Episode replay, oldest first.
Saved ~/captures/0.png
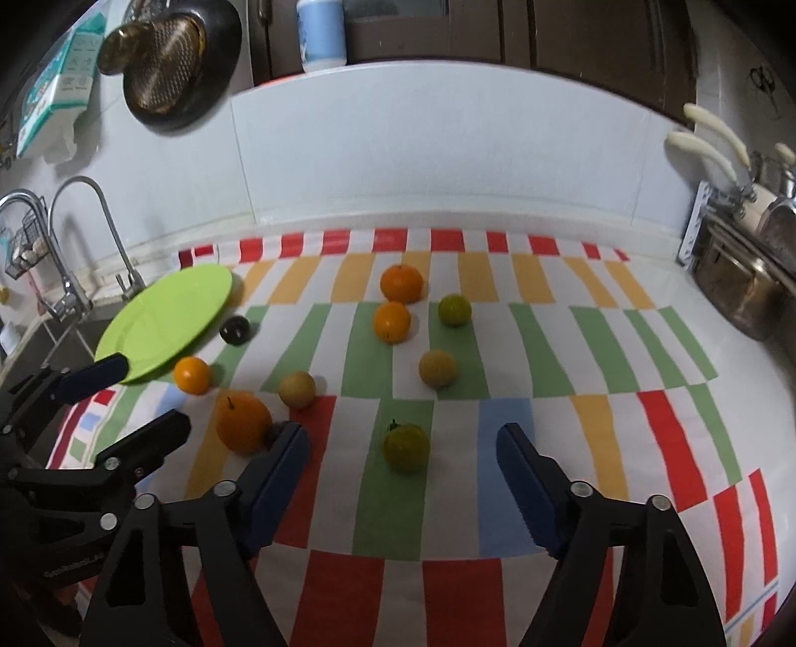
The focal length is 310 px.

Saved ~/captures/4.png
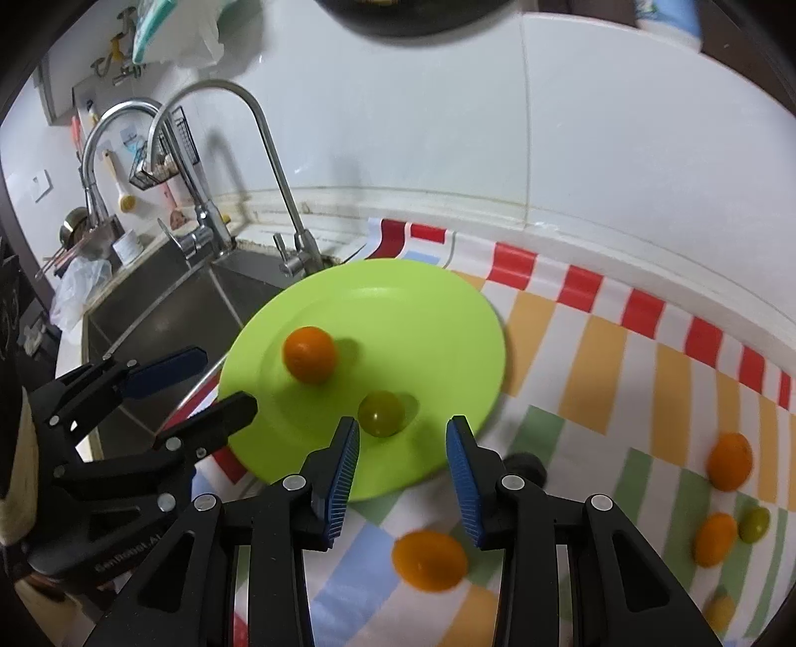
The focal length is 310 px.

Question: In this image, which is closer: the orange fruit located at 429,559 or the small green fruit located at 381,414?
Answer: orange fruit

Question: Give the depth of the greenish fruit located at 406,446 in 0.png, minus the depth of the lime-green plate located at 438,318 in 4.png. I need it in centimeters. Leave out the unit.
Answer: -7.3

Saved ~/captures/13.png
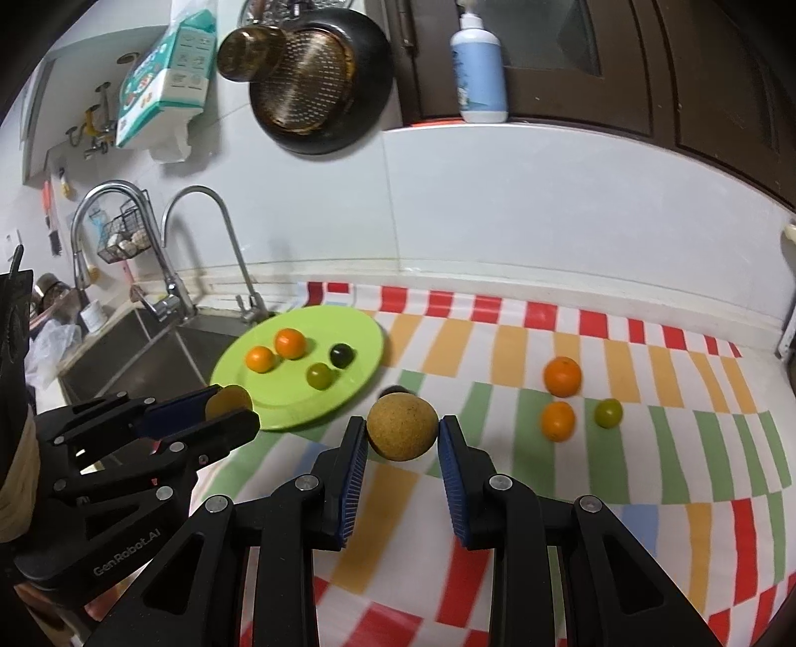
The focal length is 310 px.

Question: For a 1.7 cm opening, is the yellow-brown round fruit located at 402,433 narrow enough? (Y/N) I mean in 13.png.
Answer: N

